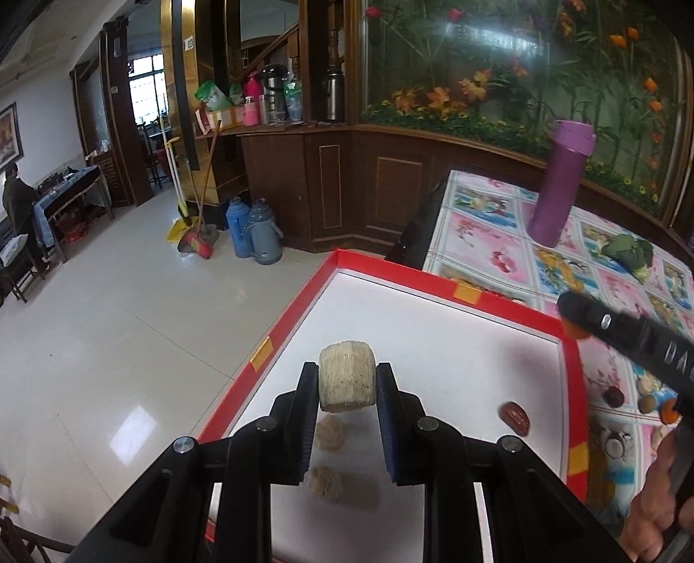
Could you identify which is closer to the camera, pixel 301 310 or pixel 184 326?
pixel 301 310

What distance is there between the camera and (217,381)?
1.03 meters

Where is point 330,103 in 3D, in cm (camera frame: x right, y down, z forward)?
(-8.9, -97.1, 130.3)

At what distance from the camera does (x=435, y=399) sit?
191mm

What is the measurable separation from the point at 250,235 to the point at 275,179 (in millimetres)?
348

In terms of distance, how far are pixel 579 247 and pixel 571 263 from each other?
0.09 meters

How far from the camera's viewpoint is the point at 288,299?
1.40 metres

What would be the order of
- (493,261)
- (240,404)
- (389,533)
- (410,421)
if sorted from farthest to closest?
(493,261)
(240,404)
(389,533)
(410,421)

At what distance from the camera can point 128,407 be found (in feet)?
2.88

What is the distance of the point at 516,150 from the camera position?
104.3cm

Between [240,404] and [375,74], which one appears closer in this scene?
[240,404]

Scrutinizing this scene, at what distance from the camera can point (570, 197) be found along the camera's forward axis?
0.33 metres

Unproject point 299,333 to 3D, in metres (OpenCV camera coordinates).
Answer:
(-0.041, 0.044, 0.234)

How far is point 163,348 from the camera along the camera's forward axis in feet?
3.76

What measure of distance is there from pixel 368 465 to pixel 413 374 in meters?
0.08

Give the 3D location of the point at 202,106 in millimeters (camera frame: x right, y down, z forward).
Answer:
(-904, -1123, 1348)

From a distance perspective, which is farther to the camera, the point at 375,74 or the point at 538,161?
the point at 375,74

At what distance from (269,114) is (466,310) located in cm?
162.4

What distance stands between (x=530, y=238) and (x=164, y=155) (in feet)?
12.44

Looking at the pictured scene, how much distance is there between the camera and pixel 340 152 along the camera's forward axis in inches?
52.80

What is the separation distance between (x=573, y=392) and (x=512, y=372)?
0.07 m

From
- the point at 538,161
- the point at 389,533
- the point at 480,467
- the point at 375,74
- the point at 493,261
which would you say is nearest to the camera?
the point at 480,467

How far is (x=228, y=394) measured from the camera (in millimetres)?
158
